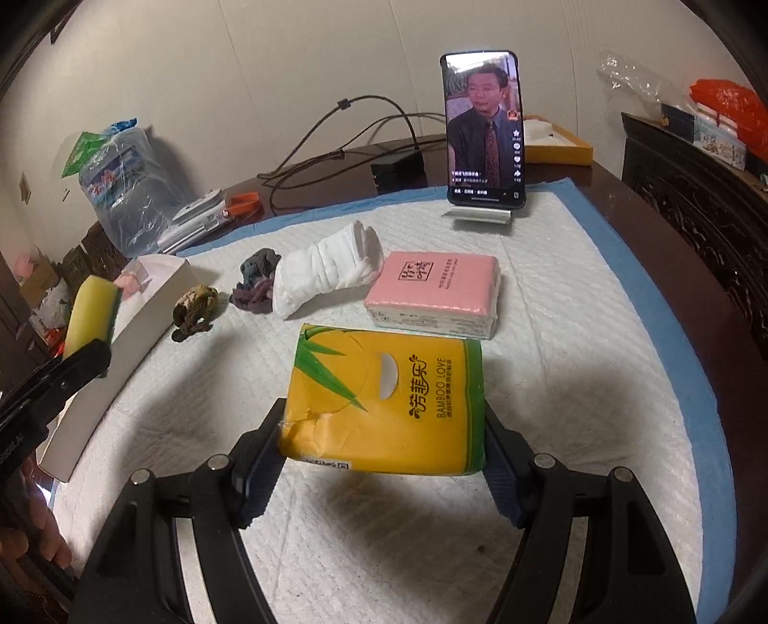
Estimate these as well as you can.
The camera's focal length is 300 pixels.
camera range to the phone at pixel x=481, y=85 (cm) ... 18.9
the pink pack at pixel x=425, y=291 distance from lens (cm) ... 15.8
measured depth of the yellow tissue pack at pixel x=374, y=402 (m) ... 0.097
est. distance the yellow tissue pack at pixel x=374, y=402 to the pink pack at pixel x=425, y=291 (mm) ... 80
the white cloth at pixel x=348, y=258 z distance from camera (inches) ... 6.9
